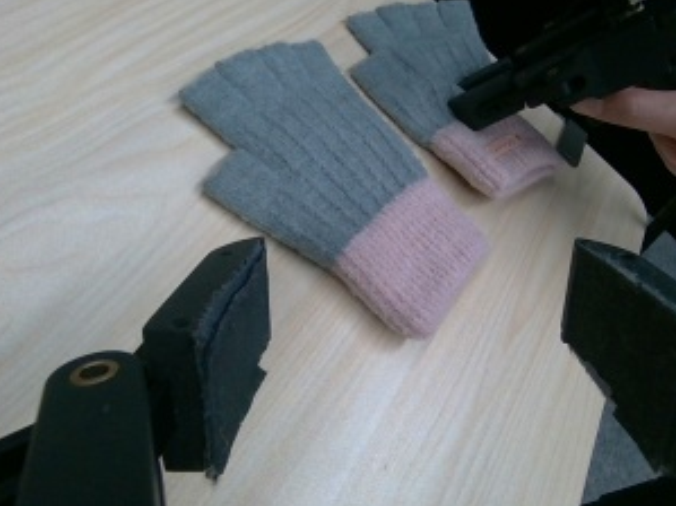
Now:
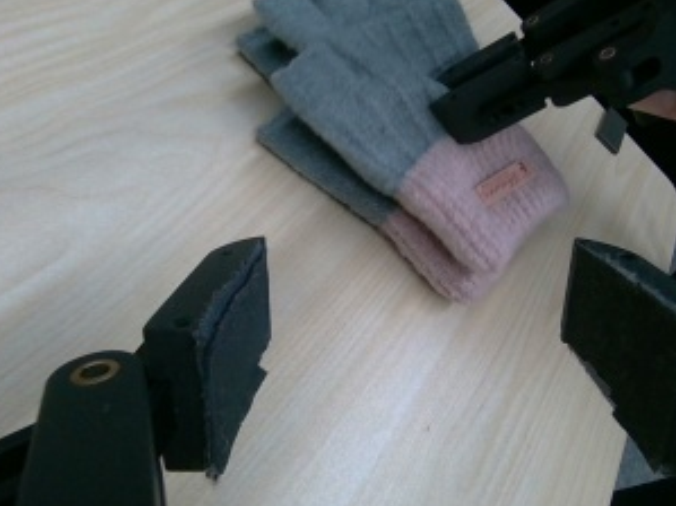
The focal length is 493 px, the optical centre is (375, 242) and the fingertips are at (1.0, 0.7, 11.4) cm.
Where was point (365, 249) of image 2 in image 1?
[318, 291]
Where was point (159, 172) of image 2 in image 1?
[105, 236]
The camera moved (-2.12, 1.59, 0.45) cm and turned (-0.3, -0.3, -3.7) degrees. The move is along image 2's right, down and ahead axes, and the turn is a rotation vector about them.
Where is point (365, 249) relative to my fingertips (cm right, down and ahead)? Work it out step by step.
Same point in image 1: (318, 291)
Lens distortion: small
With the camera's turn undone = (318, 291) rotated by (0.3, 0.3, 3.7) degrees = (318, 285)
Disparity in x = 318 − 365 = -47 px
Pixels from centre = 318 − 375 = -57 px
Depth = (focal length × move right − pixels from centre × move ahead) / disparity = (493 × (-2.12) − (-57) × 0.45) / (-47) = (-1045.16 − (-25.65)) / (-47) = -1019.51 / (-47) = 21.7 cm
Right of the camera = (x − centre x) × depth / focal length = (365 − 375) × 21.7 / 493 = -0.4 cm
Down from the camera = (y − centre y) × depth / focal length = (249 − 242) × 21.7 / 493 = 0.3 cm
From the fingertips = (right, down, depth) − fingertips = (-0.4, 0.3, 21.7) − (1.0, 0.7, 11.4) = (-1.4, -0.4, 10.3) cm
Between the fingers? no
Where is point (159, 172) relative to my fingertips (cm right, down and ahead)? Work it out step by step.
Same point in image 1: (105, 236)
Lens distortion: small
With the camera's turn undone = (105, 236) rotated by (0.3, 0.3, 3.7) degrees = (109, 216)
Disparity in x = 109 − 159 = -50 px
Pixels from centre = 109 − 375 = -266 px
Depth = (focal length × move right − pixels from centre × move ahead) / disparity = (493 × (-2.12) − (-266) × 0.45) / (-50) = (-1045.16 − (-119.7)) / (-50) = -925.46 / (-50) = 18.5 cm
Right of the camera = (x − centre x) × depth / focal length = (159 − 375) × 18.5 / 493 = -8.1 cm
Down from the camera = (y − centre y) × depth / focal length = (172 − 242) × 18.5 / 493 = -2.6 cm
From the fingertips = (right, down, depth) − fingertips = (-8.1, -2.6, 18.5) − (1.0, 0.7, 11.4) = (-9.1, -3.3, 7.1) cm
Between the fingers? no
